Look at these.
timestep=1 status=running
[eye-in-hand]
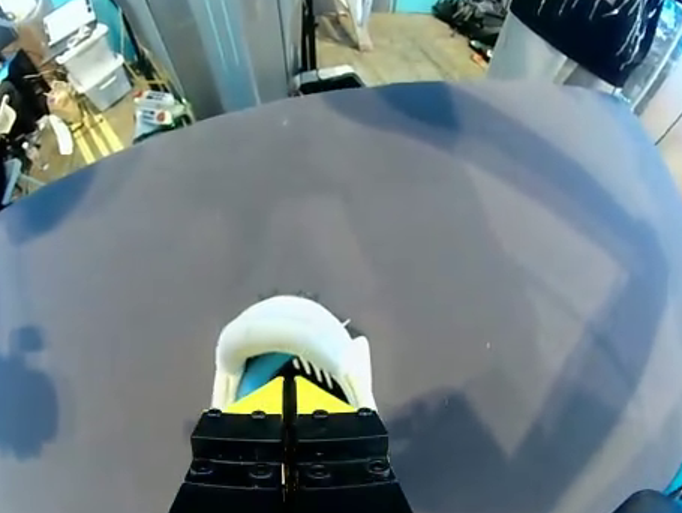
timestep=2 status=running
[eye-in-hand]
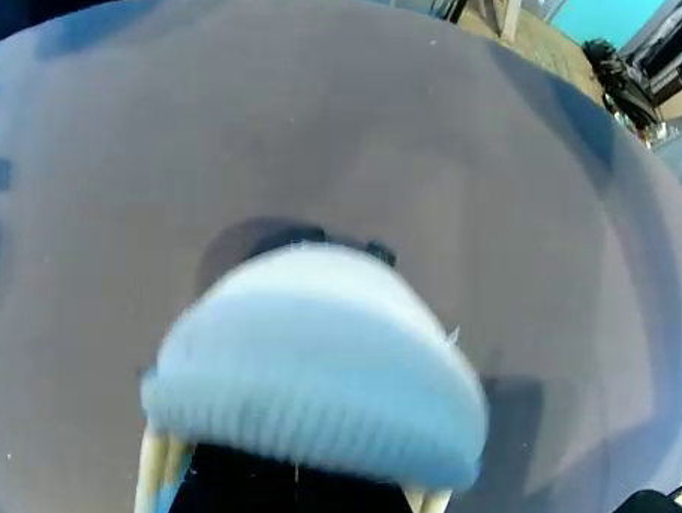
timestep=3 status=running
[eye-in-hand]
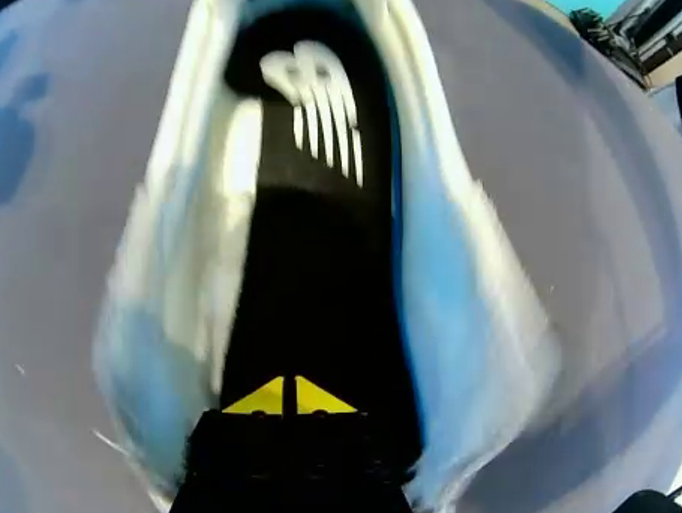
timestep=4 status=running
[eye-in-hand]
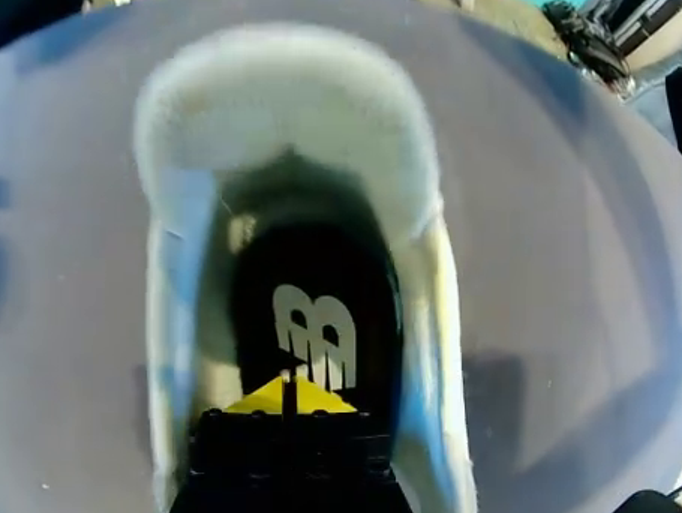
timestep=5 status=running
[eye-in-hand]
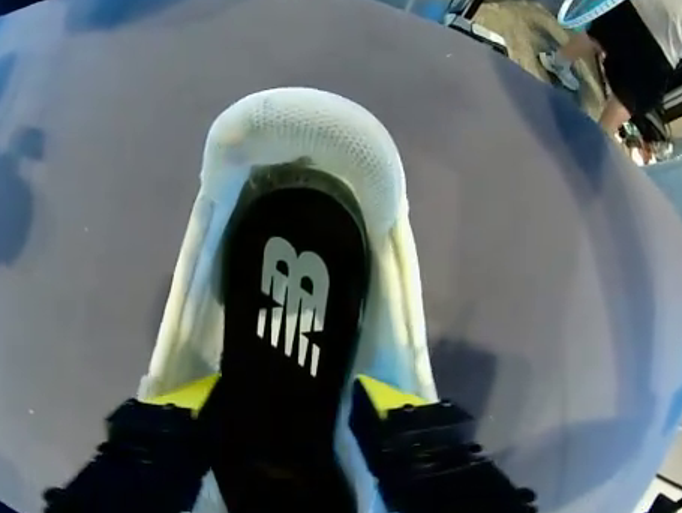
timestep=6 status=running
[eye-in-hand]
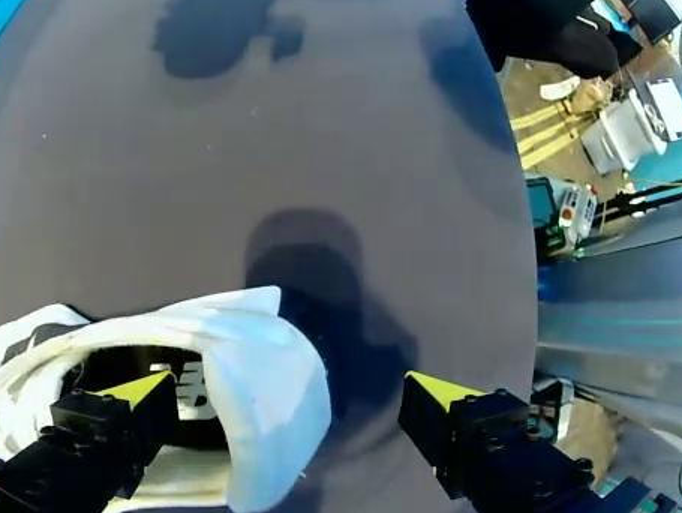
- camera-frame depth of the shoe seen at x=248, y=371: 7.5 cm.
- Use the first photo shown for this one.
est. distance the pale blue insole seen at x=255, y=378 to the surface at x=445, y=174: 24.2 cm.
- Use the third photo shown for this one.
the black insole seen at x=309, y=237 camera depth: 15.4 cm.
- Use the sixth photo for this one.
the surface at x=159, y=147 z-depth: 18.2 cm.
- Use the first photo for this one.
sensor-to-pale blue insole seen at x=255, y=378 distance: 11.1 cm.
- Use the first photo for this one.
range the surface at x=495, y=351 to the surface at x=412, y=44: 198.8 cm.
